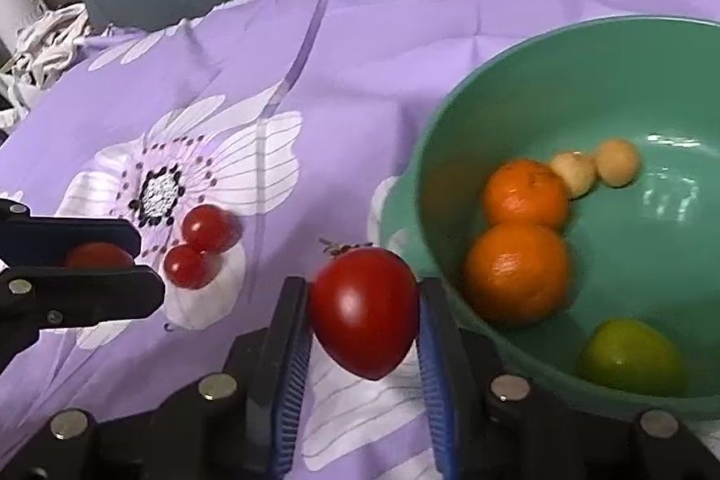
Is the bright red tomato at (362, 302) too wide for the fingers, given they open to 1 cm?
Yes.
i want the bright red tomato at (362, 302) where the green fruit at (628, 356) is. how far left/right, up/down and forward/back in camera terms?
Right: 9.4 cm, down: 3.8 cm, forward: 4.5 cm.
